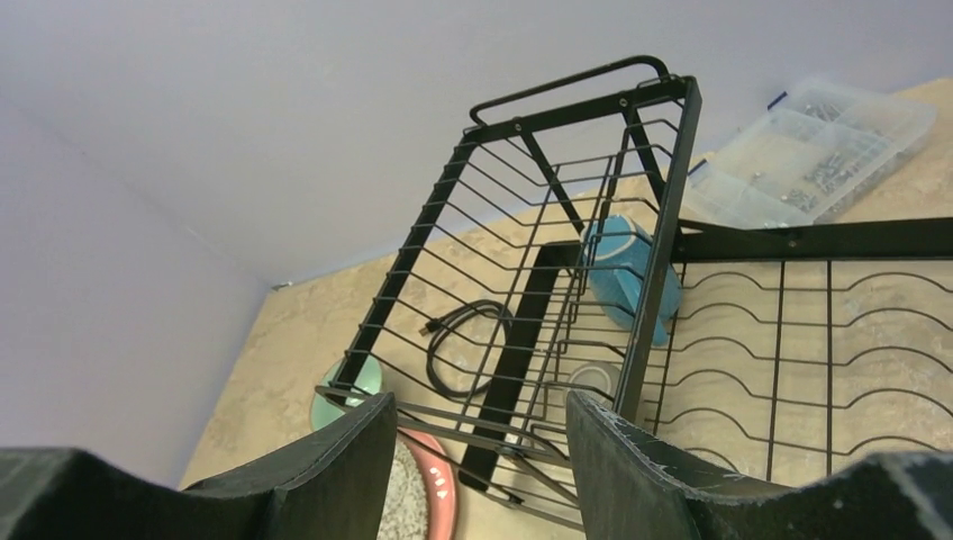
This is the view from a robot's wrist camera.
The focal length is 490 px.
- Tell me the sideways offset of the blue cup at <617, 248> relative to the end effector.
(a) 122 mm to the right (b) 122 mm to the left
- (a)
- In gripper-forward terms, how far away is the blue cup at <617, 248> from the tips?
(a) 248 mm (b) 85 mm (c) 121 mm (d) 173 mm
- (a)
